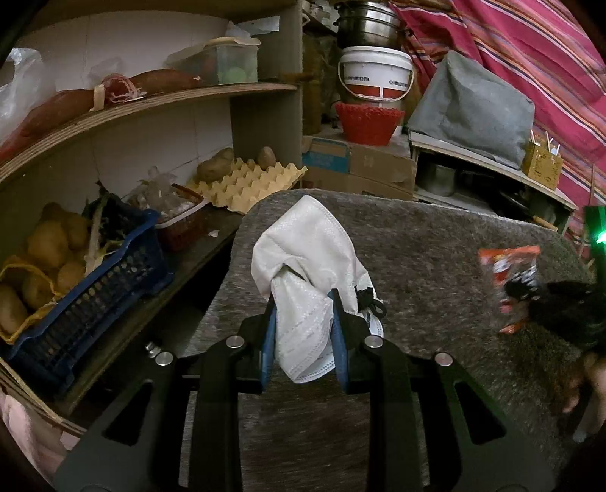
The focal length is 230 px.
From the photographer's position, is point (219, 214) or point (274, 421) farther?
point (219, 214)

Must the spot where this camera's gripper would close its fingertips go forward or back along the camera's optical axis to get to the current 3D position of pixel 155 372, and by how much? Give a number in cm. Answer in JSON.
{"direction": "back", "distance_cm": 7.6}

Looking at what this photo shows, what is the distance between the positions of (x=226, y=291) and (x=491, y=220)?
1.492ft

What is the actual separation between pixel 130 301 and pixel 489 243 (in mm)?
575

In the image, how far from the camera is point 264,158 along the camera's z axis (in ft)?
2.176

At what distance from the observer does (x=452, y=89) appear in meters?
0.578

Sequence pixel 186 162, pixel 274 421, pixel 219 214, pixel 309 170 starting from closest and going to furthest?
pixel 274 421 < pixel 219 214 < pixel 186 162 < pixel 309 170

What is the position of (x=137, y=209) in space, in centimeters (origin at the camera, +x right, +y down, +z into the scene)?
(-28.7, -5.5, 32.9)

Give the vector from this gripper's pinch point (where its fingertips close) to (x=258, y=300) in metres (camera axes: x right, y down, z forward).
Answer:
(-0.044, 0.023, 0.093)

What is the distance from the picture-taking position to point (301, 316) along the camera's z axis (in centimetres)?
10.9

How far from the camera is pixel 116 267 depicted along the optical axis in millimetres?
253

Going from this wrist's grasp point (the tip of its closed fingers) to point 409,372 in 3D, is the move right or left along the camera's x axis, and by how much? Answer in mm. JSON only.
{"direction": "right", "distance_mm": 35}

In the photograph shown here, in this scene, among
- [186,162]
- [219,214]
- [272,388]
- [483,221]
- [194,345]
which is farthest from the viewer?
[186,162]

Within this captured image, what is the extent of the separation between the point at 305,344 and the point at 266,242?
62mm

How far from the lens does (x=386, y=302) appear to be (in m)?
0.221

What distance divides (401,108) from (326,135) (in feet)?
1.207

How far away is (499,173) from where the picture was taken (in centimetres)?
64.1

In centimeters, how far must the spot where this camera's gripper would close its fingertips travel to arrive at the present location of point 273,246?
3.6

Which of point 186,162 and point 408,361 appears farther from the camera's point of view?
point 186,162

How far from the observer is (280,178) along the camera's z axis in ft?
2.055

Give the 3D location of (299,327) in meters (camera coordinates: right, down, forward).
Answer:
(-0.002, 0.041, 0.106)

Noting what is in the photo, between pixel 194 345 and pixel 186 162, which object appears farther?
pixel 186 162

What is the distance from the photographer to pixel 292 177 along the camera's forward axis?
64.1 centimetres

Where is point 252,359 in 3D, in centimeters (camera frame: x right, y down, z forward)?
(-1.7, 4.0, 7.1)

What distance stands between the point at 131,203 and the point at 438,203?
93.5cm

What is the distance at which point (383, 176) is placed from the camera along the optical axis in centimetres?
62.8

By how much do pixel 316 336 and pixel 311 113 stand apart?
819 mm
